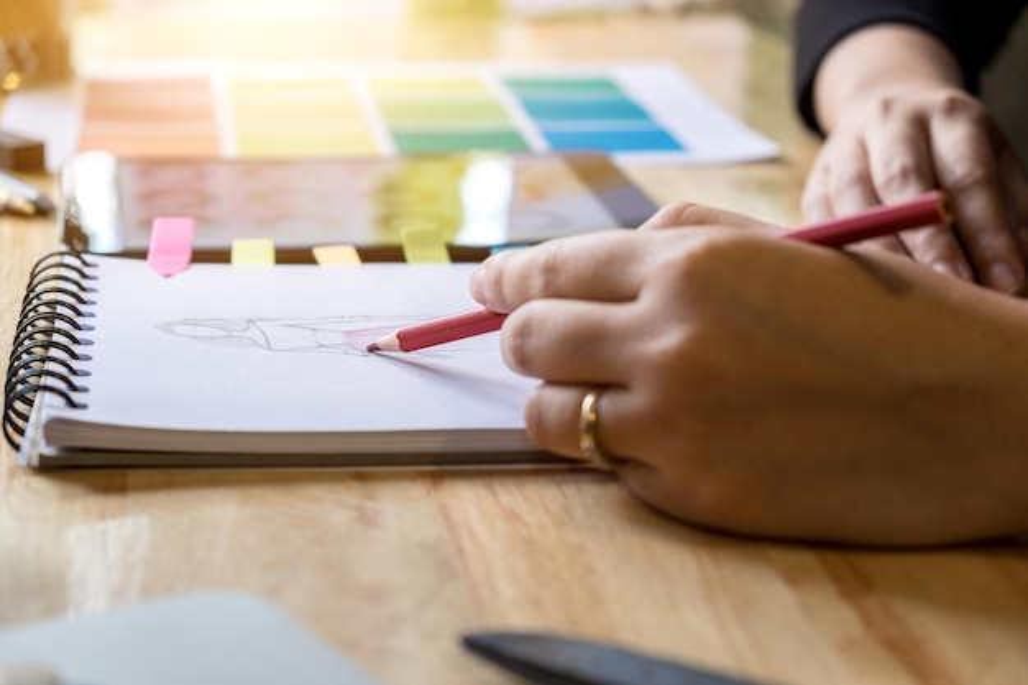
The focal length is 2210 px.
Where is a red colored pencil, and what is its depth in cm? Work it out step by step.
Pixel: (807, 235)
Edges: (368, 349), (945, 206)
Size in the image = sqrt((945 - 368)**2 + (349 - 206)**2) = 594 px
Physical size ~ 15.9 cm
Distance from the camera = focal length * physical size / size in the image = 2210 * 15.9 / 594 = 59.2 cm
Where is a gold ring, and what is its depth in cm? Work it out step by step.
Pixel: (592, 432)
Edges: (587, 393), (598, 467)
Size in the image = sqrt((598 - 587)**2 + (467 - 393)**2) = 75 px
Physical size ~ 2.0 cm
Distance from the camera = focal length * physical size / size in the image = 2210 * 2.0 / 75 = 58.9 cm
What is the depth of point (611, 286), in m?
0.589
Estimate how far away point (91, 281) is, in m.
0.685
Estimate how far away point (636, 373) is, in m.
0.573
